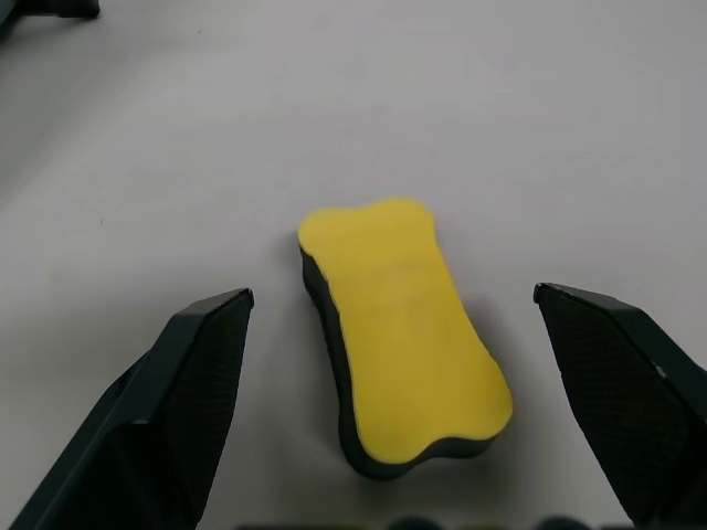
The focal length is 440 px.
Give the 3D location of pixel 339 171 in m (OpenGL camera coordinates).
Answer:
(-0.003, 0.033, -0.153)

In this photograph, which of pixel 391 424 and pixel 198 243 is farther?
pixel 198 243

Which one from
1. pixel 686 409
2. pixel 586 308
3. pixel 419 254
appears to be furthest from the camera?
pixel 419 254

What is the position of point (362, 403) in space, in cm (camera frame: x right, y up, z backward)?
(0.3, -2.9, -9.0)

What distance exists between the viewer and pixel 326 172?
0.502ft

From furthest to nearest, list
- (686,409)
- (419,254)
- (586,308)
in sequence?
(419,254) > (586,308) > (686,409)

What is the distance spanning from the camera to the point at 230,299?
88 millimetres

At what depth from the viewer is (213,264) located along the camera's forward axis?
0.132 metres

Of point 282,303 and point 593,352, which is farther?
point 282,303

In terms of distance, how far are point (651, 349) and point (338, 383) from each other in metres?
0.059

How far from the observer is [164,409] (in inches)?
2.36

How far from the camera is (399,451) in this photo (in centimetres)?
8.5

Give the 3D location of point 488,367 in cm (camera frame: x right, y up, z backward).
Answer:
(3.2, -2.3, -9.9)

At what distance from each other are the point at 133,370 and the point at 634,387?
78 millimetres

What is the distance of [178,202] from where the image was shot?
0.144 metres

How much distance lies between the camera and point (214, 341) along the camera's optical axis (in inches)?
3.07

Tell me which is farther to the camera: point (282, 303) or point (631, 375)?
point (282, 303)

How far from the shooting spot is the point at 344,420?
0.299ft

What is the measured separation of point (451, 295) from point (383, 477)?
0.045 metres

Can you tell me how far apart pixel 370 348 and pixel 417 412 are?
0.66 inches

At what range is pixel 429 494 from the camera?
9.7 centimetres

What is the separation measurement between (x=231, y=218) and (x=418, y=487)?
96 mm

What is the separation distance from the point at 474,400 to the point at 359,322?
30mm
